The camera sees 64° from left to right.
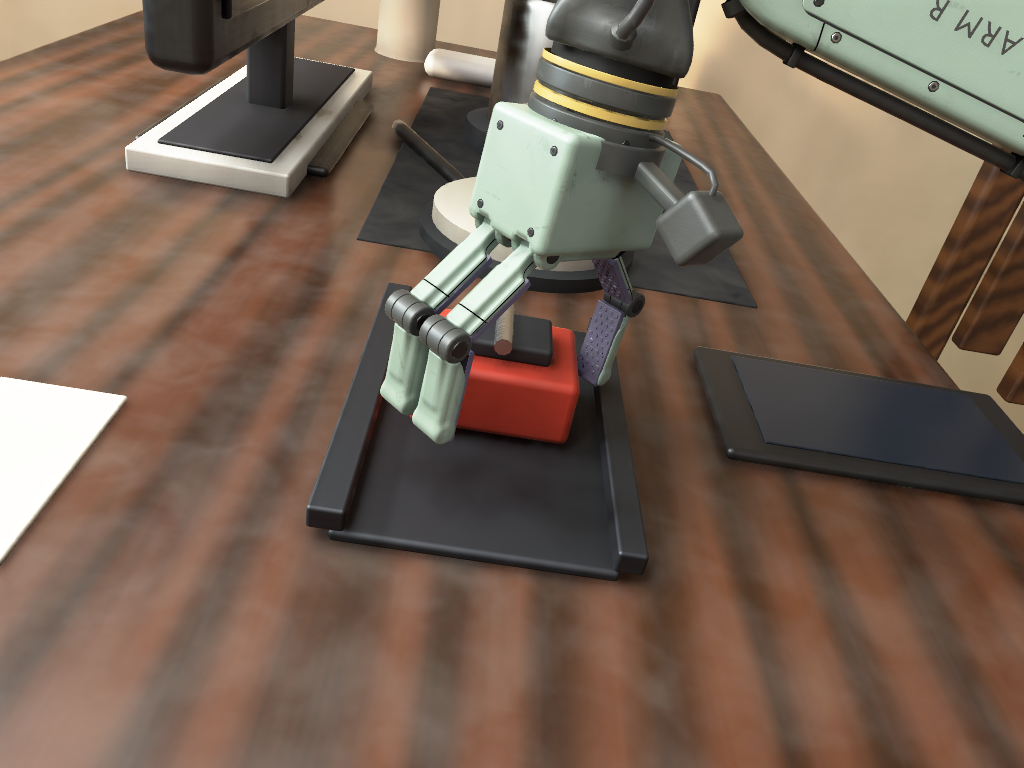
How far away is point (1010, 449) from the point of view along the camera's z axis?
545 millimetres

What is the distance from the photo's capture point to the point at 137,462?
1.330ft

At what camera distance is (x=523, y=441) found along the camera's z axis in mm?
464

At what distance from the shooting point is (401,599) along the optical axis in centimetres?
36.1

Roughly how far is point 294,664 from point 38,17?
1.701m

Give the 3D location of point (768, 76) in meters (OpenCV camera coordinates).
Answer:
(0.498, -0.597, 1.597)

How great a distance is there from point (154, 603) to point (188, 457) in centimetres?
9.6

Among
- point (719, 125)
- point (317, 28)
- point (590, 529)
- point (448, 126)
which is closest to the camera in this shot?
point (590, 529)

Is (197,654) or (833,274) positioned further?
(833,274)

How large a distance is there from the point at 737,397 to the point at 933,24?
27.0 centimetres

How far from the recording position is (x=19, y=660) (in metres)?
0.305

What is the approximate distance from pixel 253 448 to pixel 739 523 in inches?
10.35

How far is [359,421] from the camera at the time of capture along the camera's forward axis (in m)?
0.431

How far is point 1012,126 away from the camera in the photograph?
0.331 metres

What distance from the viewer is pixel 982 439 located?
21.65 inches

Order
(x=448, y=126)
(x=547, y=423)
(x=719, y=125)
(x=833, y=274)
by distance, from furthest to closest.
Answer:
1. (x=719, y=125)
2. (x=448, y=126)
3. (x=833, y=274)
4. (x=547, y=423)

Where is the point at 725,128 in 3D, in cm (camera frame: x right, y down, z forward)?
(32.3, -38.6, 124.2)

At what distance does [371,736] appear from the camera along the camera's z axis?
0.997ft

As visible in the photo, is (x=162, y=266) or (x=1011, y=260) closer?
(x=162, y=266)

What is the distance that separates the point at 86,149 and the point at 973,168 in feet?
5.397

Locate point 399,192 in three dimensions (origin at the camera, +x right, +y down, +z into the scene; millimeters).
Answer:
(-106, -180, 773)

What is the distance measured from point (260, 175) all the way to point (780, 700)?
578 millimetres

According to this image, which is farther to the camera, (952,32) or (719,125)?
(719,125)
